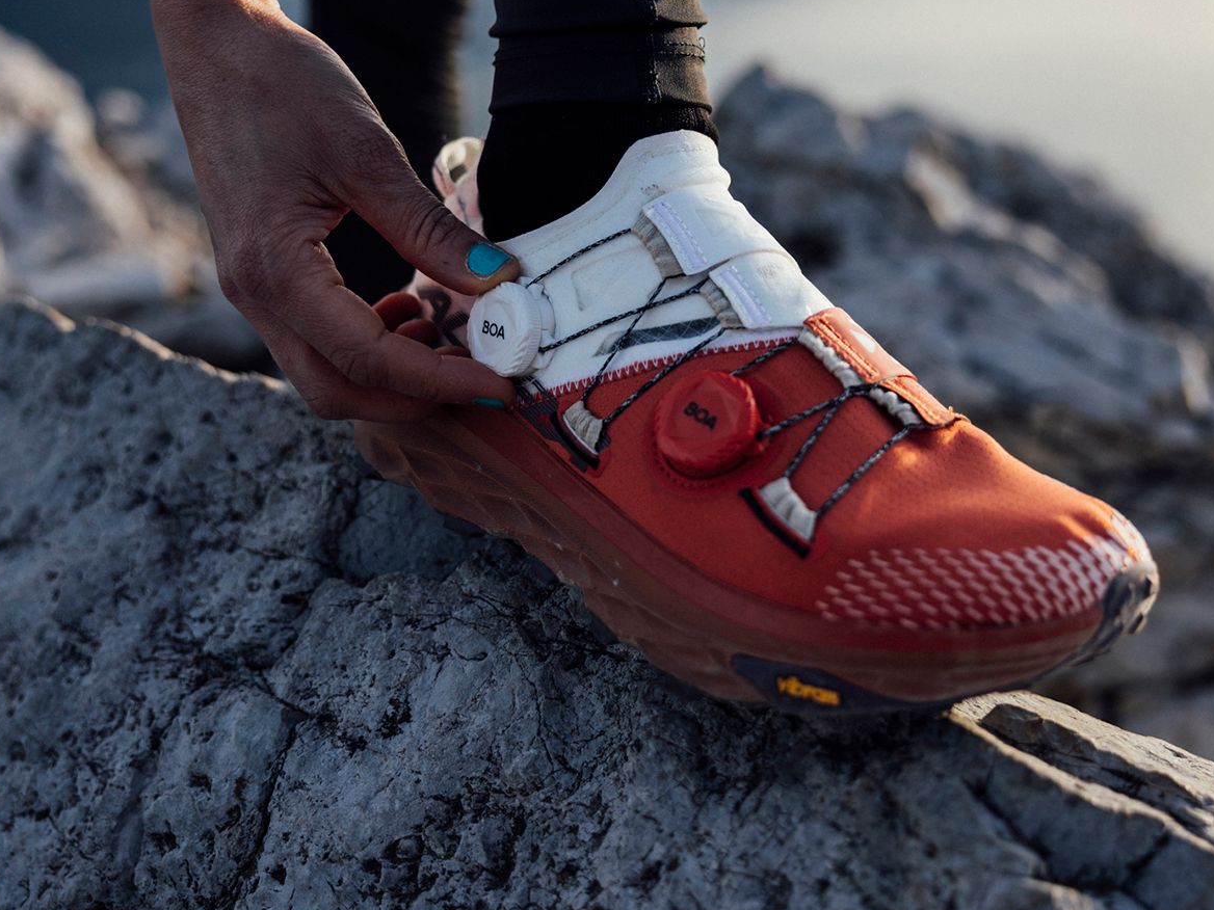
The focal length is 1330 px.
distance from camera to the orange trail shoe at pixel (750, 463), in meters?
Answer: 0.410 meters
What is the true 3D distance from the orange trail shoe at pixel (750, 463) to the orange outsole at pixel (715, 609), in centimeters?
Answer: 4.6 centimeters
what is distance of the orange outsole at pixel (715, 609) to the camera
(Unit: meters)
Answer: 0.396 meters
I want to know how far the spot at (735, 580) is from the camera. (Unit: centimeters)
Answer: 39.5 centimeters
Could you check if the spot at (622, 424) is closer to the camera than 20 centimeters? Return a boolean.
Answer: false
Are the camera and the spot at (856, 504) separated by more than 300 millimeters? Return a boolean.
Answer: true
